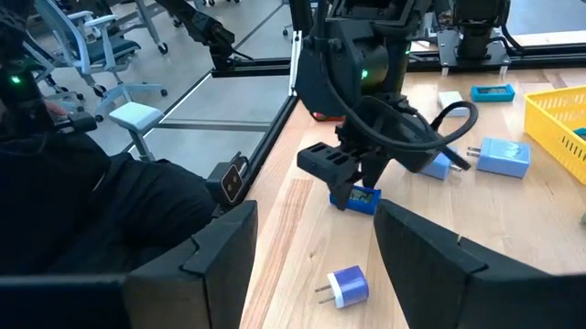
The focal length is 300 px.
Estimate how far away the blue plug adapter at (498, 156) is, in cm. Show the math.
Physical size ≈ 4.8 cm
Endpoints: (495, 173), (502, 140)
Size in the image = √((502 - 495)² + (173 - 140)²) = 34 px
Depth = focal length × physical size / size in the image = 300 × 4.8 / 34 = 42.4 cm
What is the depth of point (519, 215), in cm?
34.8
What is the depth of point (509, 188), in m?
0.38
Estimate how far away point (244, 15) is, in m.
4.70
